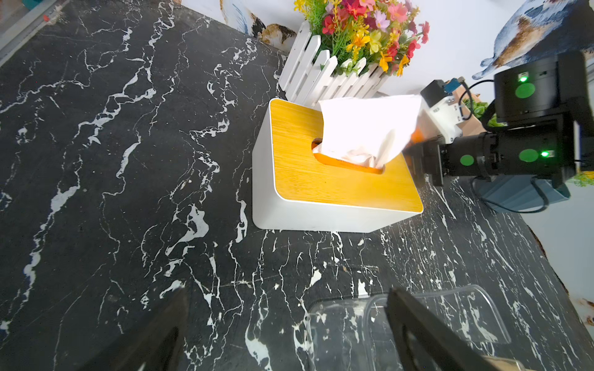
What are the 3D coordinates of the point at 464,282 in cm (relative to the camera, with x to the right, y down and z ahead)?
(32.2, 17.5, 38.1)

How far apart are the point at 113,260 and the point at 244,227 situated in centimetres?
12.9

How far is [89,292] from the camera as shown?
179 mm

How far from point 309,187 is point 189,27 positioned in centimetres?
39.3

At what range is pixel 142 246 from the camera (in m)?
0.210

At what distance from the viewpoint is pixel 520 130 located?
0.253 m

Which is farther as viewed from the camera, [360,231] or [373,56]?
[373,56]

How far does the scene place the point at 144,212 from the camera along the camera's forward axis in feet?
0.735

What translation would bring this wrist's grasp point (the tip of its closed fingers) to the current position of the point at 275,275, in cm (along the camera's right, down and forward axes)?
(-1.8, 5.6, 15.5)

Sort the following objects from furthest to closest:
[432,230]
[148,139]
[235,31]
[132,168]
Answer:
[235,31], [432,230], [148,139], [132,168]

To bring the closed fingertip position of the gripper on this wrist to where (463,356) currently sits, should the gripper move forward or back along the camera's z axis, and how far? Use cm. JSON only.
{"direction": "back", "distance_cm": 3.6}

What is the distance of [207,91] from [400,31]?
1.125 feet

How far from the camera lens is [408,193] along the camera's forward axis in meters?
0.273

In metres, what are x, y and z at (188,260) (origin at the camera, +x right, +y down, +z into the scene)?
(-0.108, 0.079, 0.221)

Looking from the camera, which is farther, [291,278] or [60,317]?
[291,278]

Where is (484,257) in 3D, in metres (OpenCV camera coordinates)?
(0.416, 0.152, 0.442)

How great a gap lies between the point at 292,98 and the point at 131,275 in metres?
0.348

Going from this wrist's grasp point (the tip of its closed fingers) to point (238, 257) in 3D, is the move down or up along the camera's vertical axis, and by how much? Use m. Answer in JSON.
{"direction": "down", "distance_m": 0.033}

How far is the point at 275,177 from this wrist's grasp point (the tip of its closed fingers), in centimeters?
11.7

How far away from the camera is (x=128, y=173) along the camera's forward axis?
23.5cm

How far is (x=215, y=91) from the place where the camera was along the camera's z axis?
1.132ft

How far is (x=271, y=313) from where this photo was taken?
230 millimetres

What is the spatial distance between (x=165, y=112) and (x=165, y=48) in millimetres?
133

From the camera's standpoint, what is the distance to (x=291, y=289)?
0.250m

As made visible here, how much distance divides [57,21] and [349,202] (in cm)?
45.3

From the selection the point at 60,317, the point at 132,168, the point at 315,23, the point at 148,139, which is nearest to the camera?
the point at 60,317

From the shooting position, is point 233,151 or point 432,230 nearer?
point 233,151
